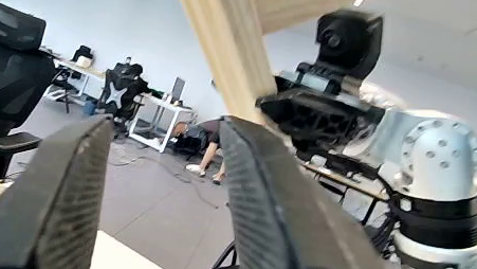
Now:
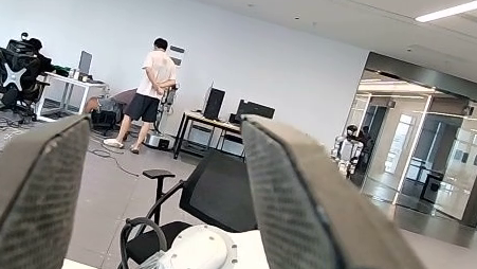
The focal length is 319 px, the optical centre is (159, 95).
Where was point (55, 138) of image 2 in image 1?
on the gripper
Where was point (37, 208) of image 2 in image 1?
on the gripper
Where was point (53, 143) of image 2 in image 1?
on the gripper
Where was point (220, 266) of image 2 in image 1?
out of view
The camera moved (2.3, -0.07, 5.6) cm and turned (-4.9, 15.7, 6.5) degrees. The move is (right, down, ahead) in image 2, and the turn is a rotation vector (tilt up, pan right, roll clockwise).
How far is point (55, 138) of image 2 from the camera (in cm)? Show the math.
In image 1: it moves with the camera, so can't triangulate
Depth ≈ 7.5 cm
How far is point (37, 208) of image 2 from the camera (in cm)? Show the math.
In image 1: it moves with the camera, so can't triangulate
Depth ≈ 6.5 cm
